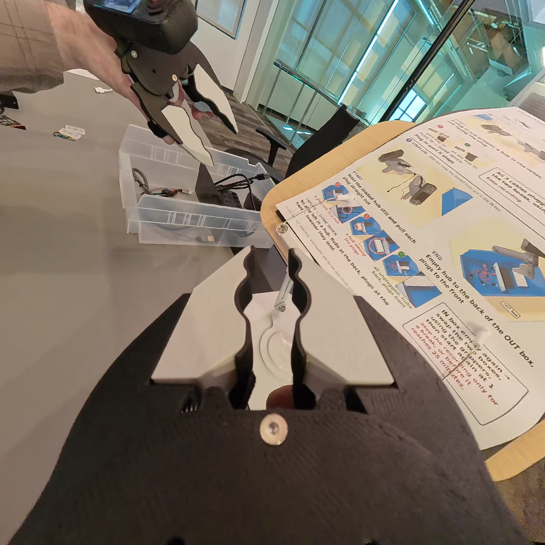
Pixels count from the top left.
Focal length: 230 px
(1) Does the camera see point (249, 376) from a shorter distance than point (275, 44)? Answer in JSON.
Solution: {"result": true}
(2) I want the one farther from the camera, point (301, 284) or the plaid sleeve near (26, 35). Answer in JSON.
Solution: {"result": "plaid sleeve near (26, 35)"}
(3) How far is point (299, 436) from the plaid sleeve near (26, 35)? Use m. Round it. Answer in JSON.
Solution: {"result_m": 0.42}
(4) How much distance separates the camera from point (3, 67)? Use m. Round it. Answer in JSON.
Solution: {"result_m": 0.24}
